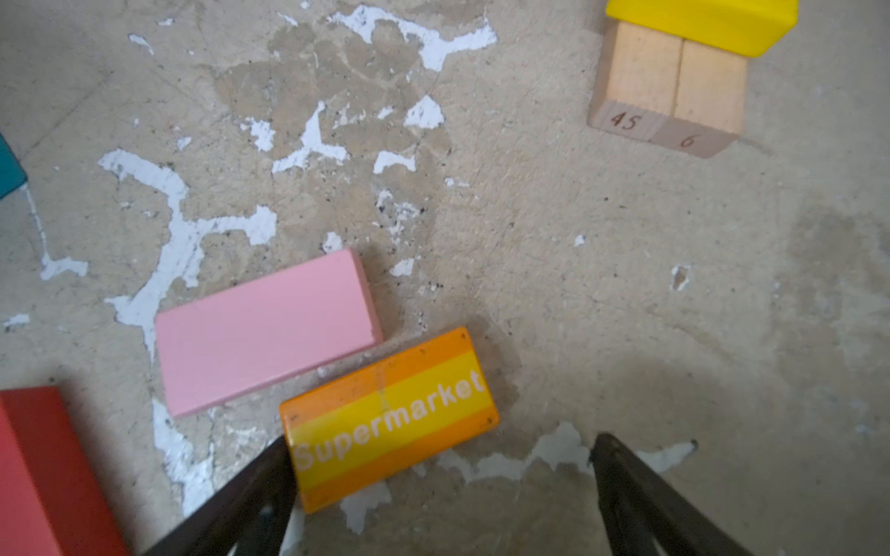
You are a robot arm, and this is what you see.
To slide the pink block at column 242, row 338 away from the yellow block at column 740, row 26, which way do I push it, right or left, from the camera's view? left
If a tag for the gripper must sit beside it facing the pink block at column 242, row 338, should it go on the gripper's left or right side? left
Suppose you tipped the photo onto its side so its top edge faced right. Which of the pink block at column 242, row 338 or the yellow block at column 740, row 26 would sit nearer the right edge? the yellow block
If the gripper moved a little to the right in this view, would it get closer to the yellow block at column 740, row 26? yes
